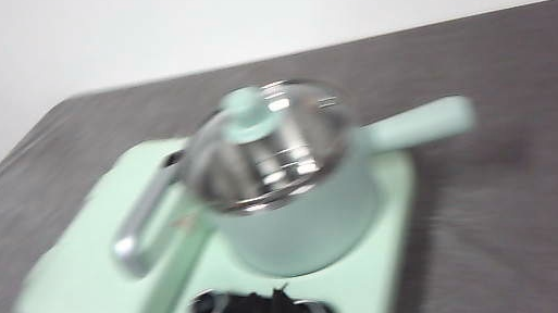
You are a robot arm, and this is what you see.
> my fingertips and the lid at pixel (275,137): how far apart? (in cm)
27.3cm
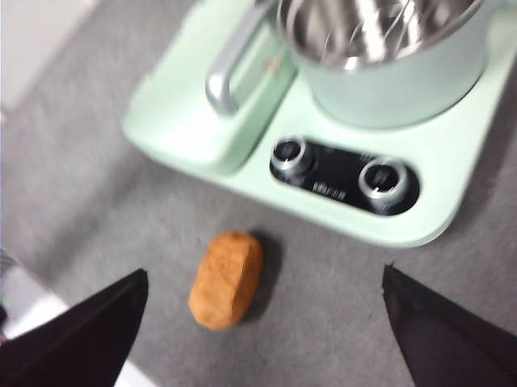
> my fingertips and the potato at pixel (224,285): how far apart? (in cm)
20.5cm
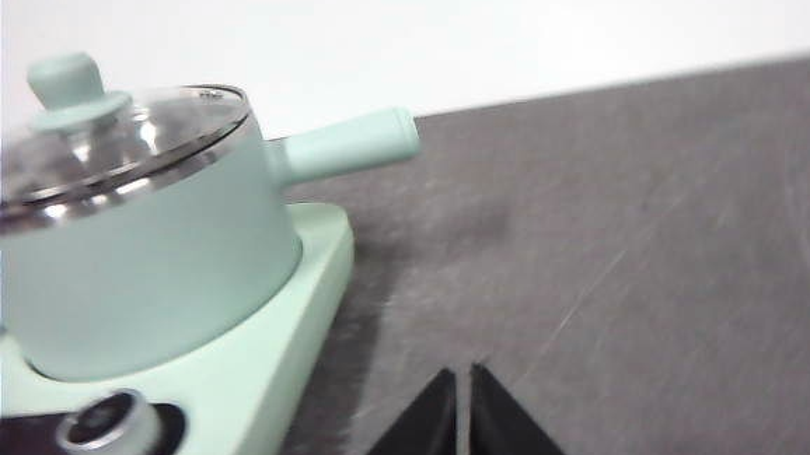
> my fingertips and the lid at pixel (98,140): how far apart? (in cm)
26.9cm
